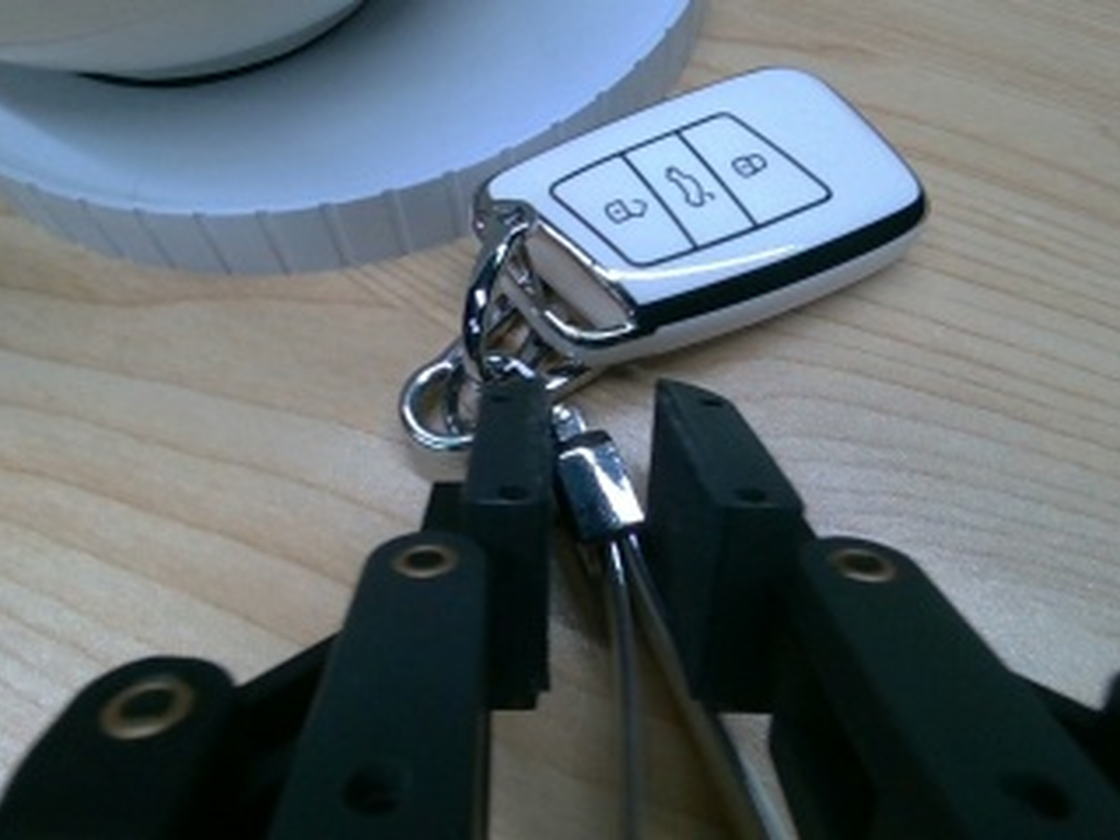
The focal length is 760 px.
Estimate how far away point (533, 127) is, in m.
0.13
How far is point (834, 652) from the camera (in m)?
0.06
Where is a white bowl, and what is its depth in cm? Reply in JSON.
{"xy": [138, 40], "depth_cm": 10.3}
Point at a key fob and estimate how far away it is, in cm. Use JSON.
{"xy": [733, 201], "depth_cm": 11.5}
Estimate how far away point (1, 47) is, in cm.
10.4
